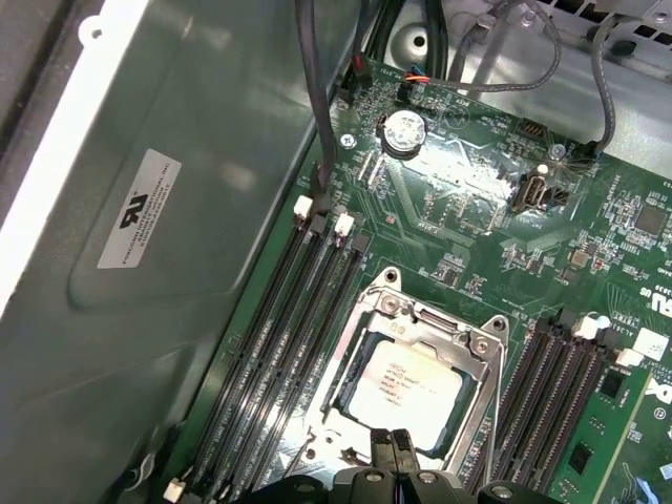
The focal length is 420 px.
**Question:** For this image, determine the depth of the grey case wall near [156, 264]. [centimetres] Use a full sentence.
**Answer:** Seen from the camera, the grey case wall near [156, 264] lies at a depth of 12 cm.

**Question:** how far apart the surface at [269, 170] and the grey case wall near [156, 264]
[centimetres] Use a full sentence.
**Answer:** The vector from the surface at [269, 170] to the grey case wall near [156, 264] has a length of 7 cm.

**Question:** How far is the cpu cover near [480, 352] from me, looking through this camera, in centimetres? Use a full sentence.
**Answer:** The camera's distance to the cpu cover near [480, 352] comes out to 19 cm.

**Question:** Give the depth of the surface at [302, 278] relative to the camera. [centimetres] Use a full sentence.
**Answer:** The surface at [302, 278] sits 20 cm from the camera.

